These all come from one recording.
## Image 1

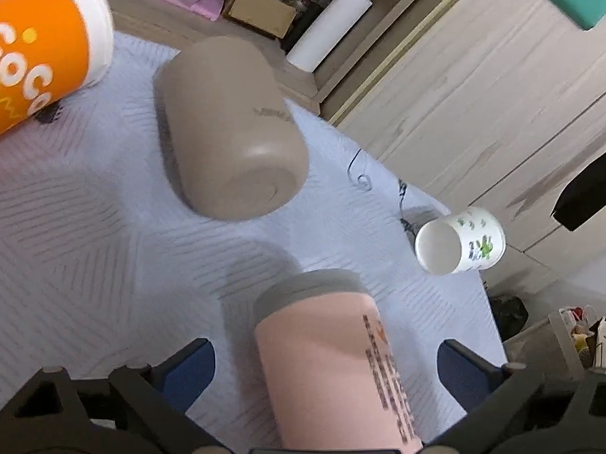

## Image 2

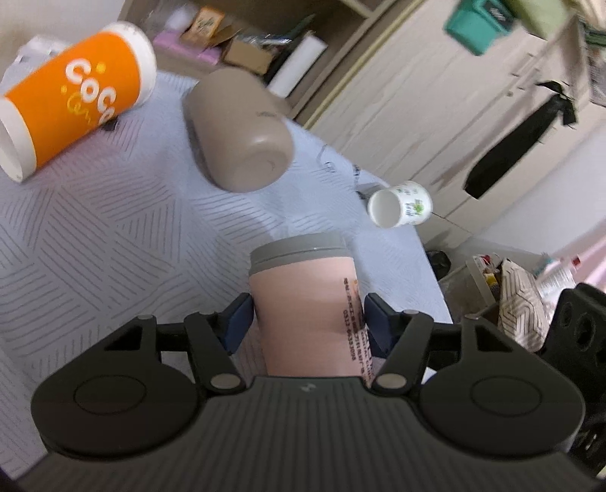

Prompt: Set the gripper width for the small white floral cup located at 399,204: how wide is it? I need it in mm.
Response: 54 mm.

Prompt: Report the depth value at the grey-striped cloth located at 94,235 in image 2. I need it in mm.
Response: 143 mm.

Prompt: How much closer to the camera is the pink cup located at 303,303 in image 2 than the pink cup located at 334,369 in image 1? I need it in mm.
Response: 23 mm.

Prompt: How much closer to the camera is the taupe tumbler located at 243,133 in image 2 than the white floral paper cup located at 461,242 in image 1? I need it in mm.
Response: 139 mm.

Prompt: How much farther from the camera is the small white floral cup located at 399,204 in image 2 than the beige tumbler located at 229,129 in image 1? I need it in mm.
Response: 165 mm.

